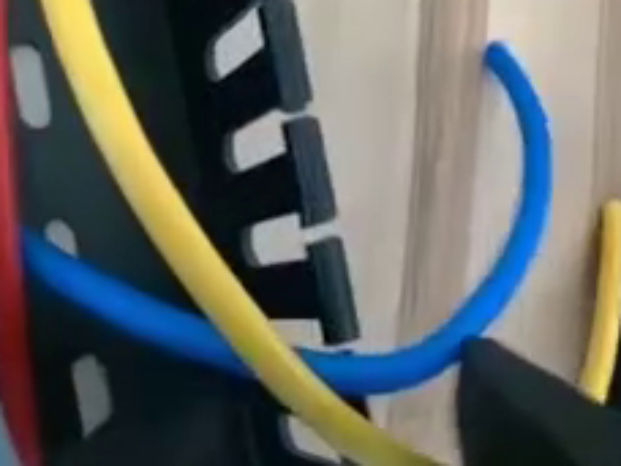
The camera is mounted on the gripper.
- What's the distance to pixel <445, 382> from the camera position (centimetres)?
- I'd say 16.1 cm.
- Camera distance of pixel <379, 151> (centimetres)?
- 16.2 cm or so.
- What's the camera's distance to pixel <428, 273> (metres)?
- Depth: 0.163 m.
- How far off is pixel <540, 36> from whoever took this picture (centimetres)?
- Roughly 17.8 cm from the viewpoint.
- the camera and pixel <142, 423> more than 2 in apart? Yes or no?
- Yes.
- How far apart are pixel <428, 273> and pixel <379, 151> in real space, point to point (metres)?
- I get 0.024 m.
